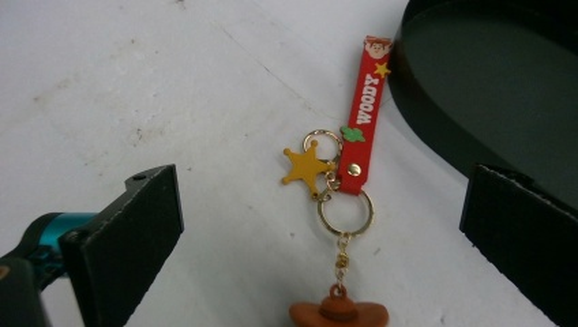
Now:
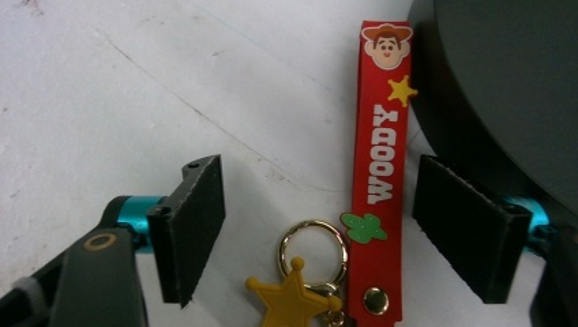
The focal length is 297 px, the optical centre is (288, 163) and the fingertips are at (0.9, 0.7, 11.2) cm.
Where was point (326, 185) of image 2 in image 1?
[334, 115]
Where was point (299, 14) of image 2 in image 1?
[331, 29]
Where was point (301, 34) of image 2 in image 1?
[331, 40]
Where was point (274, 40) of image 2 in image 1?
[315, 40]
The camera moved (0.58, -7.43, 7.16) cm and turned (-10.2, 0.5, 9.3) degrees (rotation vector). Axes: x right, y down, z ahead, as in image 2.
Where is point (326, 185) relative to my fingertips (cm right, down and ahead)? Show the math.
Match in image 1: (334, 115)
Lens distortion: small
Without the rotation = (334, 115) rotated by (10.2, -0.5, -9.3) degrees = (320, 52)
Parallax in y = 52 - 185 = -133 px
Pixels from centre = 52 - 163 = -111 px
Depth = (focal length * move down - pixels from centre * move ahead) / parallax = (297 * (-7.43) - (-111) * 7.16) / (-133) = (-2206.71 - (-794.76)) / (-133) = -1411.95 / (-133) = 10.6 cm
Right of the camera = (x - centre x) * depth / focal length = (326 - 288) * 10.6 / 297 = 1.4 cm
Down from the camera = (y - centre y) * depth / focal length = (185 - 163) * 10.6 / 297 = 0.8 cm
From the fingertips = (right, down, depth) - fingertips = (1.4, 0.8, 10.6) - (0.9, 0.7, 11.2) = (0.5, 0.1, -0.6) cm
Would closing now pinch that exact spot? yes
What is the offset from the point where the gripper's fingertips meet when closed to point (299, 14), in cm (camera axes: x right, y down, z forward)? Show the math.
Match in image 1: (331, 29)
Lens distortion: small
Without the rotation = (331, 29) rotated by (10.2, -0.5, -9.3) degrees = (304, -46)
Parallax in y = -46 - 14 = -60 px
Pixels from centre = -46 - 163 = -209 px
Depth = (focal length * move down - pixels from centre * move ahead) / parallax = (297 * (-7.43) - (-209) * 7.16) / (-60) = (-2206.71 - (-1496.44)) / (-60) = -710.27 / (-60) = 11.8 cm
Right of the camera = (x - centre x) * depth / focal length = (299 - 288) * 11.8 / 297 = 0.4 cm
Down from the camera = (y - centre y) * depth / focal length = (14 - 163) * 11.8 / 297 = -5.9 cm
From the fingertips = (right, down, depth) - fingertips = (0.4, -5.9, 11.8) - (0.9, 0.7, 11.2) = (-0.5, -6.6, 0.6) cm
Would closing now pinch that exact spot? no
